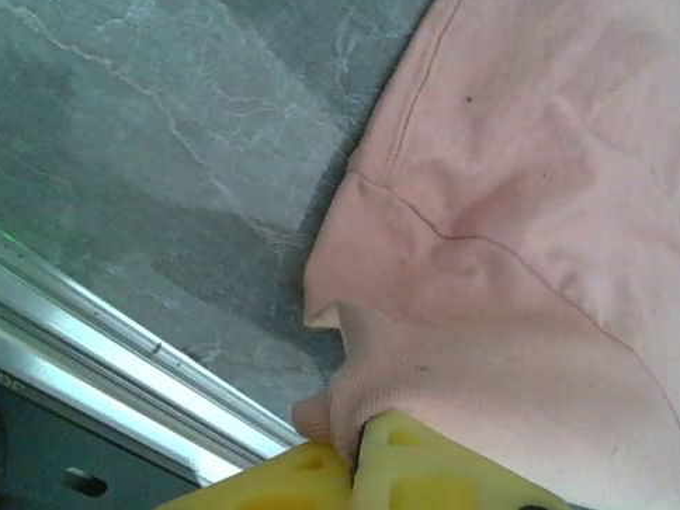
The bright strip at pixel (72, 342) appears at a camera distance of 173 millimetres.
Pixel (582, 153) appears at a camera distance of 240 millimetres.
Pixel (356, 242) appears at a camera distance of 209 millimetres.
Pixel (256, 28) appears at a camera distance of 177 millimetres.
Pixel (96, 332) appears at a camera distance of 176 millimetres.
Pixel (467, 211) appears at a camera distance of 226 millimetres.
